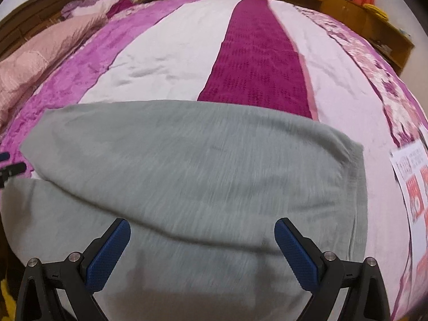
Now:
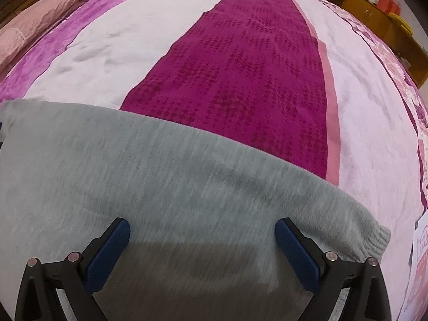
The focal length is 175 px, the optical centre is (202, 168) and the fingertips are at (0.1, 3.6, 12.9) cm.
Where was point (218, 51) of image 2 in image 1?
[241, 70]
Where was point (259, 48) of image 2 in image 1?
[264, 66]
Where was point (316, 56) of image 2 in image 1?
[298, 65]
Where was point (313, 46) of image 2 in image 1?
[296, 59]
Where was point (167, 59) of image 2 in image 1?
[213, 76]
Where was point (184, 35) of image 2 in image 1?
[216, 61]
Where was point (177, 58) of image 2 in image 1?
[219, 75]
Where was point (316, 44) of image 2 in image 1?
[297, 56]
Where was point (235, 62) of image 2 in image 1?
[254, 76]
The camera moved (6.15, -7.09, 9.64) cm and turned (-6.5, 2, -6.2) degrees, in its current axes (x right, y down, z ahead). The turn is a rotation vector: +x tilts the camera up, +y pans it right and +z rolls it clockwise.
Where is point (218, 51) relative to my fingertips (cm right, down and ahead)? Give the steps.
In image 1: (241, 70)
Lens distortion: too large to triangulate
Estimated depth ~ 14.4 cm
Right of the camera ~ 1.6 cm
Down from the camera ~ -11.6 cm
From the fingertips = (right, down, depth) - fingertips = (1.6, -11.6, 14.4) - (0.1, 3.6, 12.9) = (1.5, -15.2, 1.5) cm
Would closing now pinch that exact spot? no
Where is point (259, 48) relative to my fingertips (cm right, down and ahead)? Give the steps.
In image 1: (264, 66)
Lens distortion: too large to triangulate
Estimated depth ~ 14.6 cm
Right of the camera ~ 6.1 cm
Down from the camera ~ -12.8 cm
From the fingertips = (right, down, depth) - fingertips = (6.1, -12.8, 14.6) - (0.1, 3.6, 12.9) = (6.0, -16.4, 1.7) cm
Would closing now pinch that exact spot? no
